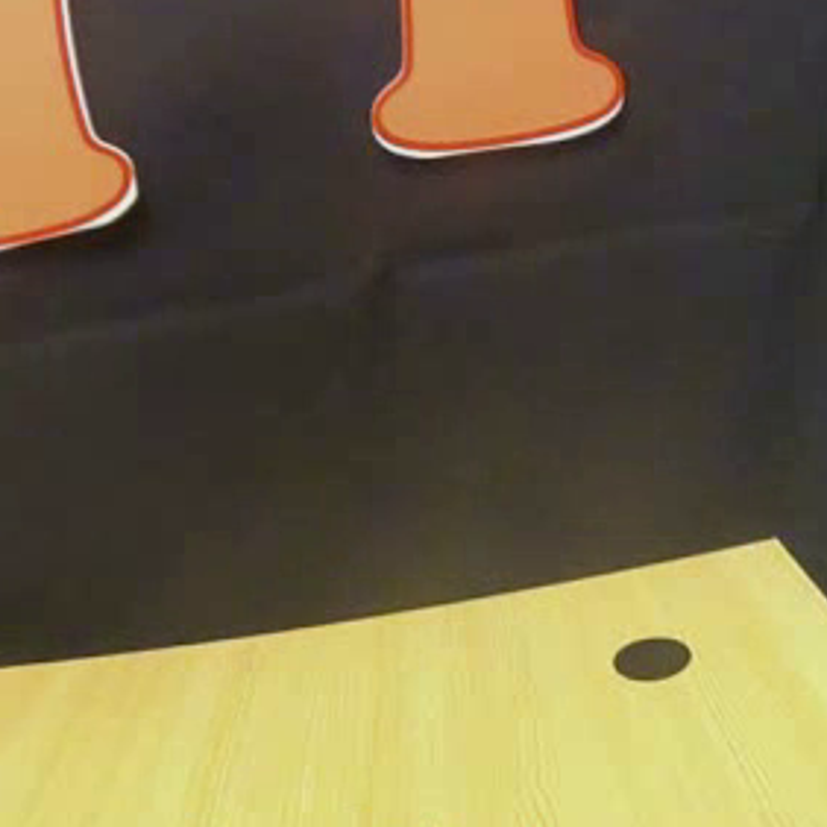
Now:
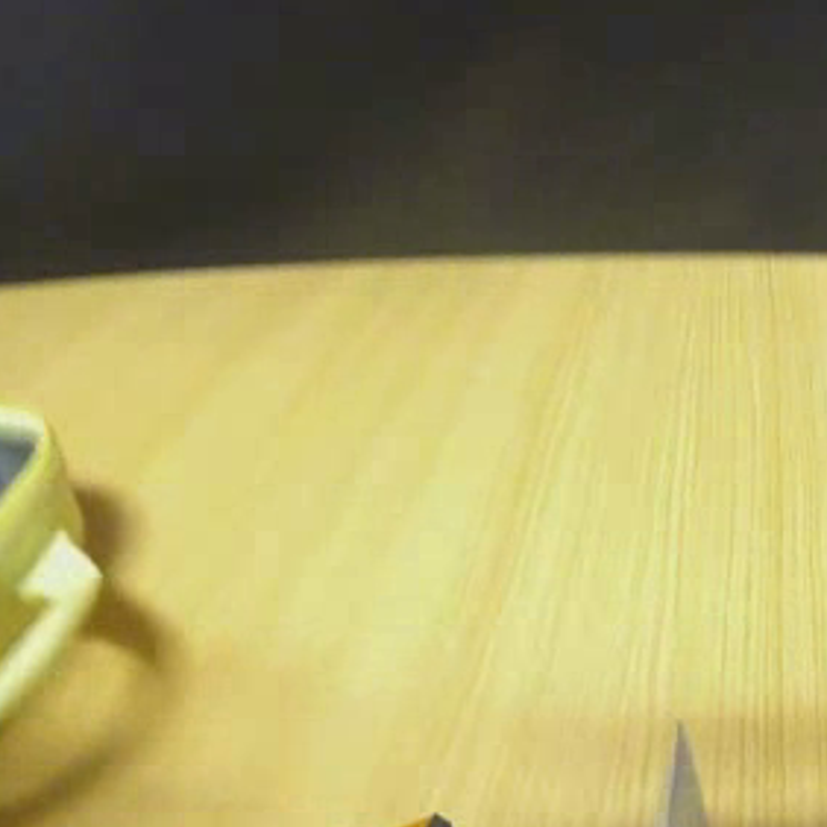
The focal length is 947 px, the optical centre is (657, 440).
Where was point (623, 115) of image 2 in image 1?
[225, 526]
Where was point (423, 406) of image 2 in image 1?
[123, 791]
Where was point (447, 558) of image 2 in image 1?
out of view
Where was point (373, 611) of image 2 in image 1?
out of view
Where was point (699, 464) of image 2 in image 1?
[315, 817]
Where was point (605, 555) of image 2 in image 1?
out of view
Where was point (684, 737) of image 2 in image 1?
out of view
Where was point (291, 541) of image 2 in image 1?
out of view
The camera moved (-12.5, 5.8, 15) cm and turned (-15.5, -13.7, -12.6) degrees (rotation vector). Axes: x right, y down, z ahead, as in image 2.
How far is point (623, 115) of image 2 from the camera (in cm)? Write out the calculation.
Match in image 1: (225, 526)
Lens distortion: too large to triangulate
Depth by eye ≈ 54.2 cm
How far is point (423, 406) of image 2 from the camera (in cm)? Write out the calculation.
Match in image 1: (123, 791)
Lens distortion: too large to triangulate
Depth by eye ≈ 47.2 cm
